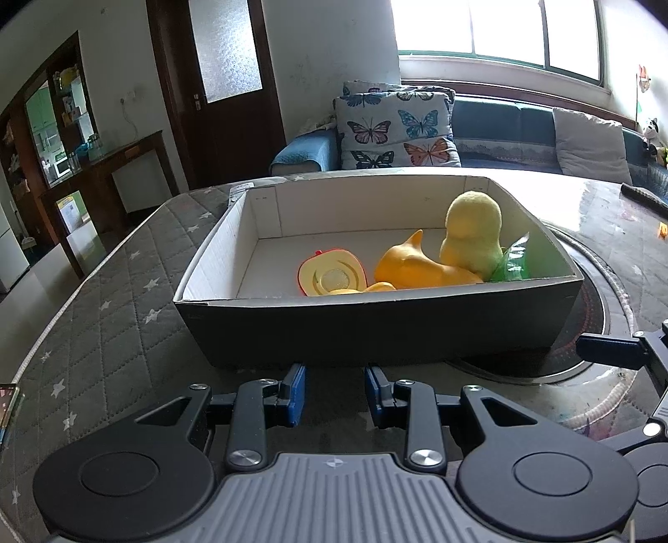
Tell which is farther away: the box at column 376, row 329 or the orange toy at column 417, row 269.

It would be the orange toy.

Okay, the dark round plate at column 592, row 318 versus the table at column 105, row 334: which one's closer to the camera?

The dark round plate, it seems.

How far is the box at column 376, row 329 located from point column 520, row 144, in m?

It comes to 1.872 metres.

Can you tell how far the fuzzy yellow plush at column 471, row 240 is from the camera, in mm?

Roughly 216 millimetres.

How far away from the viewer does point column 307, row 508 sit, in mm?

The camera is 47 millimetres from point column 307, row 508.

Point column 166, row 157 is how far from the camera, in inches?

Depth: 75.4 inches.

